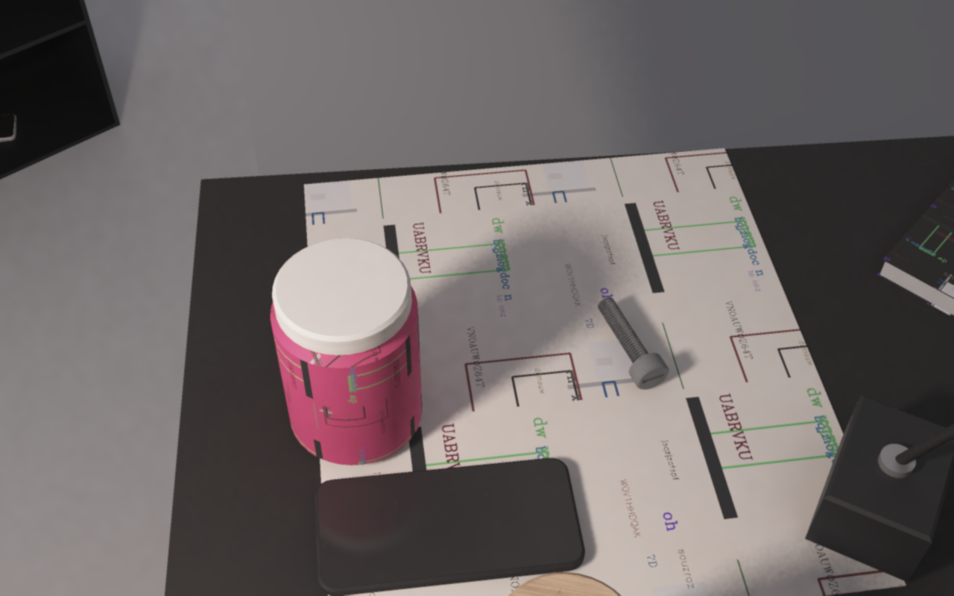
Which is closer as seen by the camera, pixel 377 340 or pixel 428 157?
pixel 377 340

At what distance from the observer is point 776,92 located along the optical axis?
51.66 inches

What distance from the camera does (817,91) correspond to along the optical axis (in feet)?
4.32

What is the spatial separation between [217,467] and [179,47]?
6.021ft

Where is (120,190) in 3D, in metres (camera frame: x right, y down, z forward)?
(-0.643, -0.194, 2.077)

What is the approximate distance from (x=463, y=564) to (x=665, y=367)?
179 millimetres

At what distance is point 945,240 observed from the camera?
0.79 metres

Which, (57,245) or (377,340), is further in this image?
(57,245)

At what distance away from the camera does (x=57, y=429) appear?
5.696ft

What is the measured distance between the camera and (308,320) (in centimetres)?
60.2

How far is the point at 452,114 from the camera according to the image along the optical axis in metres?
1.29

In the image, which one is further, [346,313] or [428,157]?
[428,157]

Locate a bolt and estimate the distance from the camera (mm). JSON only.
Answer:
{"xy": [642, 361], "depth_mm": 711}

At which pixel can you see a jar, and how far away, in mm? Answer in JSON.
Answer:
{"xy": [348, 350], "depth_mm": 601}

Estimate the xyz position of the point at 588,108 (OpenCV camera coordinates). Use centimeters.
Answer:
(12.6, -21.5, 130.4)

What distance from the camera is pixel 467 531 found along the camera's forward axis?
0.65 metres

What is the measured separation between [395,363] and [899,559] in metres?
0.29

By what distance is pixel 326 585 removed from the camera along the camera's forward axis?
0.62 metres

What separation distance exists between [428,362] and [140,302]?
4.196 ft
